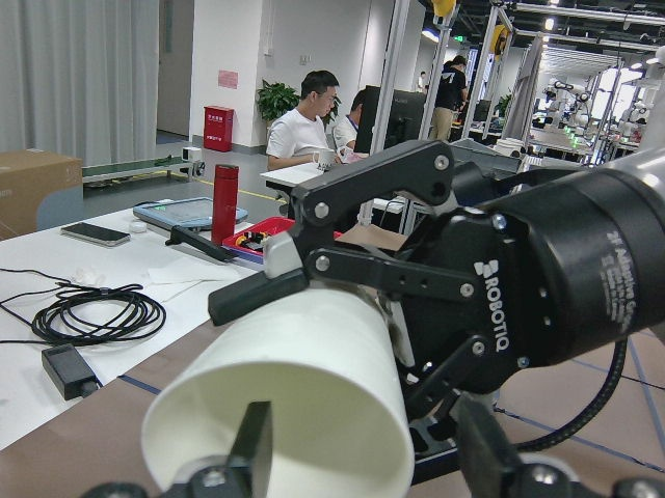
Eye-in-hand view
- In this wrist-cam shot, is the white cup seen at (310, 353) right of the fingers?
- no
